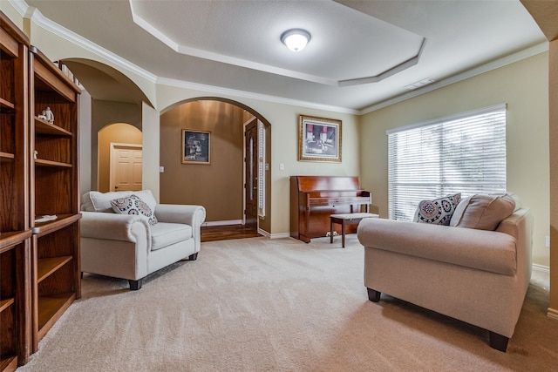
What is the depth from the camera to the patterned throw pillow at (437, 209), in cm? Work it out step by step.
Edges: (413, 220), (461, 193)
Actual span parallel to the image plane ≈ 38.1 cm
Span in pixels = √((461 − 413)² + (220 − 193)²) = 55 px
Focal length ≈ 250 px
Distance from the camera = focal length × actual span ÷ span in pixels = 250 × 38.1 ÷ 55 = 173.2 cm
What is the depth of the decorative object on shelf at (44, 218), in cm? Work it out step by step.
Edges: (34, 220), (57, 216)
Actual span parallel to the image plane ≈ 16.1 cm
Span in pixels = √((57 − 34)² + (220 − 216)²) = 23 px
Distance from the camera = focal length × actual span ÷ span in pixels = 250 × 16.1 ÷ 23 = 175.0 cm
